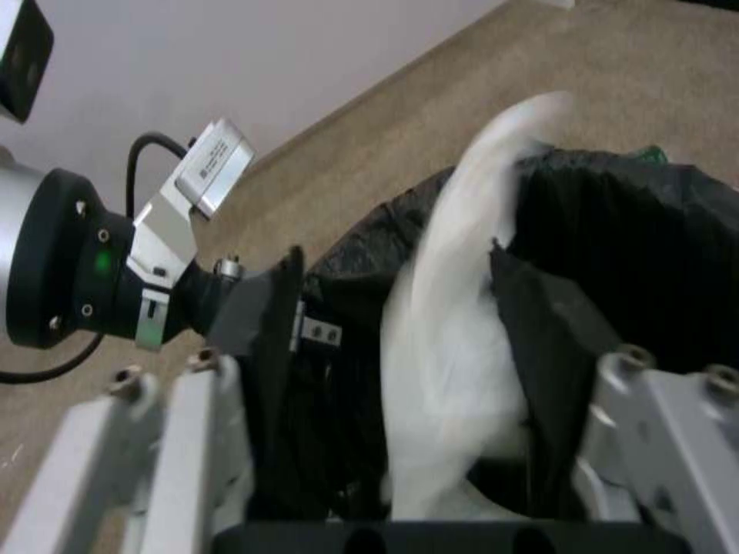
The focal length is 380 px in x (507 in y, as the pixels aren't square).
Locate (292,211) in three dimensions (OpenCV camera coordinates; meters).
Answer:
(-0.159, -0.101, 0.753)

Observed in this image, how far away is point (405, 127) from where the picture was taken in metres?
0.825

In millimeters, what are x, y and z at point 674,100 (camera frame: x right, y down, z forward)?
(556, -246, 679)

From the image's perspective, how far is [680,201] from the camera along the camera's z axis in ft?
0.436

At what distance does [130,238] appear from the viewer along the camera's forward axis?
7.44 inches

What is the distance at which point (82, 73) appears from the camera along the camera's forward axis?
622 mm

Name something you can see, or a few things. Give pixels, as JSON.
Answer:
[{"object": "tissue", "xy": [454, 324]}]

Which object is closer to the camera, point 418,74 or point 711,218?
point 711,218

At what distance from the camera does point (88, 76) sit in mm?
628

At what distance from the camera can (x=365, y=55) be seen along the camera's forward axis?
86.7cm

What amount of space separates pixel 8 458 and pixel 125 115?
0.454 metres

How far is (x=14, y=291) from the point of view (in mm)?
165

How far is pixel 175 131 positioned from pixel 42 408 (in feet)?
1.391

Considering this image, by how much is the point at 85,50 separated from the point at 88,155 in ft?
0.450

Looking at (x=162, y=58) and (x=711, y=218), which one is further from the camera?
(x=162, y=58)

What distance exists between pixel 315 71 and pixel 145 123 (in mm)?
351

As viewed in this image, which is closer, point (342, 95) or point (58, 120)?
point (58, 120)

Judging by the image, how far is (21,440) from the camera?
0.574m
